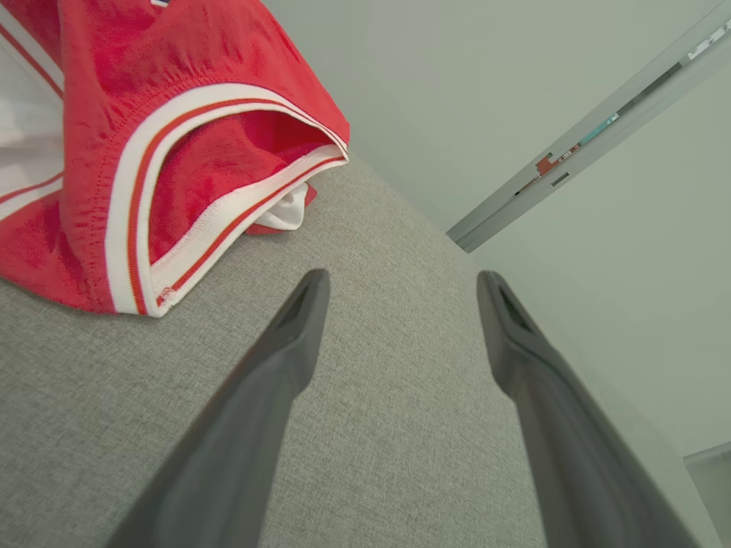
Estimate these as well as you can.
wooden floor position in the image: can't see any wooden floor
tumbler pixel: no tumbler in view
